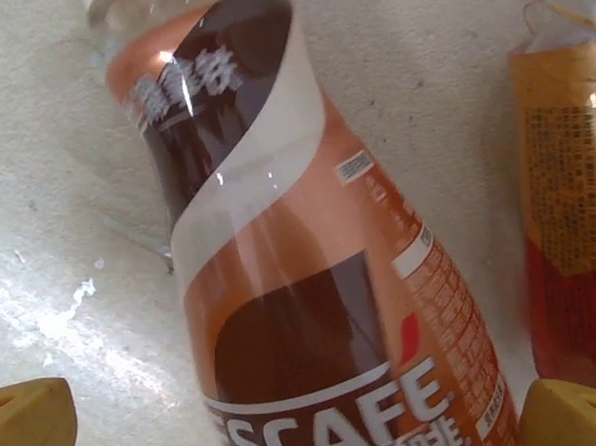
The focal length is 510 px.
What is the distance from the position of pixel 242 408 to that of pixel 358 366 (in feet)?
0.068

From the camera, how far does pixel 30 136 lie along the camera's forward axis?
0.114m

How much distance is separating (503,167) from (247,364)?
8.9 cm

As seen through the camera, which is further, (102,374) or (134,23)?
(102,374)

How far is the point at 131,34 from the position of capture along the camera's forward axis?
0.274 ft

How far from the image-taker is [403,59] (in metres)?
0.122

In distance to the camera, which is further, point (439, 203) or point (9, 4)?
point (439, 203)

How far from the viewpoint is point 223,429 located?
0.089 m

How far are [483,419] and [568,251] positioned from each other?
1.64 inches

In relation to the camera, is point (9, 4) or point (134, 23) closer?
point (134, 23)

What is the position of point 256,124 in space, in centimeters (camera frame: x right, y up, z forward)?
(-0.7, 1.6, 8.2)

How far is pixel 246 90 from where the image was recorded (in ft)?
0.266

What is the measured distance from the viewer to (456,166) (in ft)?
0.430

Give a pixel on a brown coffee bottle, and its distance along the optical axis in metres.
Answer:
[310,302], 0.080 metres

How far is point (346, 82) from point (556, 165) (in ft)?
0.164

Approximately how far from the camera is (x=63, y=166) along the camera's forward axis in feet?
0.384

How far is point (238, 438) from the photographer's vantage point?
0.285ft

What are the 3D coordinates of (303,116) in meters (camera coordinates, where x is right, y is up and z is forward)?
(0.001, 0.018, 0.083)
